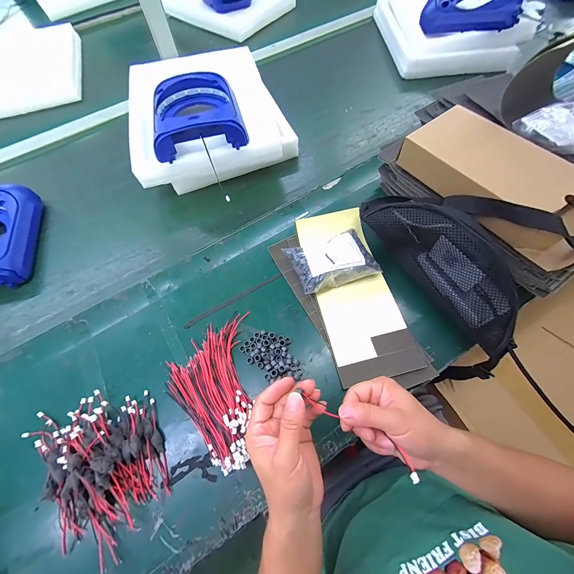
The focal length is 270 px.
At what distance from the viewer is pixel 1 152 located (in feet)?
2.129

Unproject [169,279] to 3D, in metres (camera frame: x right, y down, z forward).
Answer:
(-0.214, -0.014, 0.485)

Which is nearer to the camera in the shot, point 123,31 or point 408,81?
point 408,81

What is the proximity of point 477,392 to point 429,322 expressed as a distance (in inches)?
9.35

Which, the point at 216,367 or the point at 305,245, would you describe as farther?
the point at 305,245

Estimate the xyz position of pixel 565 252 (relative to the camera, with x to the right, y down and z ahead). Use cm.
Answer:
(37.2, -4.7, 35.8)

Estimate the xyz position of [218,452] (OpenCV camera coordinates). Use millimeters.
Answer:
(-90, 217, 353)

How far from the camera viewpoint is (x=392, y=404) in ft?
0.905

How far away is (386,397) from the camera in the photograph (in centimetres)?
28.4

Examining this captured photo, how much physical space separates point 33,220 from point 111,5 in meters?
0.832

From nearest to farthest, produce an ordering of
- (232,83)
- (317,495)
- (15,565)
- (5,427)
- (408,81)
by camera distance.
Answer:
(317,495), (15,565), (5,427), (232,83), (408,81)

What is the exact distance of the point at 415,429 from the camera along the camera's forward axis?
0.843ft

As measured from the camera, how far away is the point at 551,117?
40.4cm

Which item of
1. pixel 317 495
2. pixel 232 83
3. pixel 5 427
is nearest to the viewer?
pixel 317 495

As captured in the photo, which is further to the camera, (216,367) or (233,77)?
(233,77)

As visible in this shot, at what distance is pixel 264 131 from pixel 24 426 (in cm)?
62.0

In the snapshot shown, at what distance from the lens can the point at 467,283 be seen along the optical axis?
387 millimetres

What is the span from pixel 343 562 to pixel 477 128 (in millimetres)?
659

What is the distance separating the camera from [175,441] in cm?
37.0

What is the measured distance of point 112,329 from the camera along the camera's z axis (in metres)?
0.450

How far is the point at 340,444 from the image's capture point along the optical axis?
0.354 m

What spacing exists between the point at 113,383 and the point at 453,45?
102.4cm

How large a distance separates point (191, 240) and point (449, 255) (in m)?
0.443
